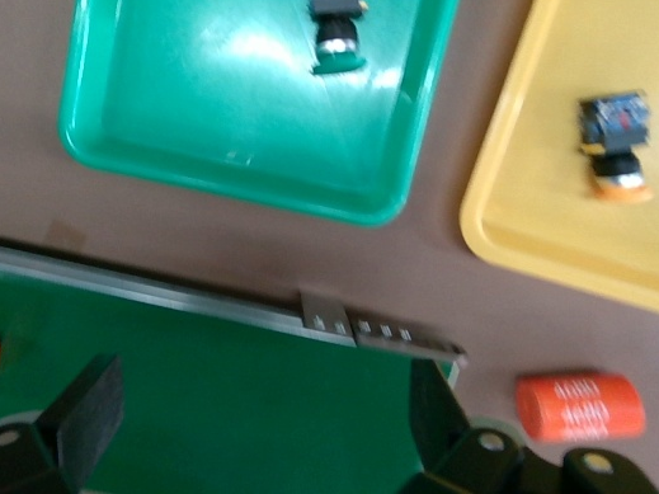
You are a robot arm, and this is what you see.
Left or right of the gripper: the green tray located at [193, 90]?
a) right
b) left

b

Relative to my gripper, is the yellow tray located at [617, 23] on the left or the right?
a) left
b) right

b

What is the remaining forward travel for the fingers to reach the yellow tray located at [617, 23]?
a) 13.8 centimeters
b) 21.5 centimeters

b

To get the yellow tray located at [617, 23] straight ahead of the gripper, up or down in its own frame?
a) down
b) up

b

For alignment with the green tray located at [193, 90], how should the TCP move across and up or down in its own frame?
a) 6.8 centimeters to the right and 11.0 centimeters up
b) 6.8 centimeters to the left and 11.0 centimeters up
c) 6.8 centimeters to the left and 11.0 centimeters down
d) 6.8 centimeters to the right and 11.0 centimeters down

b

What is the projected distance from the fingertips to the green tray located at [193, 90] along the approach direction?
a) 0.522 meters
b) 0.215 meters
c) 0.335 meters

b

